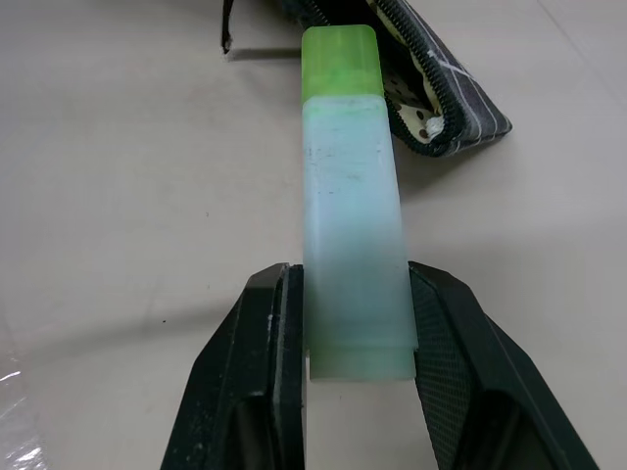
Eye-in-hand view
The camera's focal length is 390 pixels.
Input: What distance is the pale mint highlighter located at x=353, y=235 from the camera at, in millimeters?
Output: I'd say 89 millimeters.
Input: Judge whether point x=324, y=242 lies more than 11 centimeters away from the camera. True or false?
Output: false
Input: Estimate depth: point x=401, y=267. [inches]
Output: It's 3.4 inches away.
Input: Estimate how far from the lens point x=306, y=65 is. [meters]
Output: Around 0.114 meters.
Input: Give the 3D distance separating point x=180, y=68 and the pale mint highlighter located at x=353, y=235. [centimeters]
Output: Somewhere around 15.8 centimeters.
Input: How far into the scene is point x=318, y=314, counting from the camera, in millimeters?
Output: About 82 millimeters from the camera.
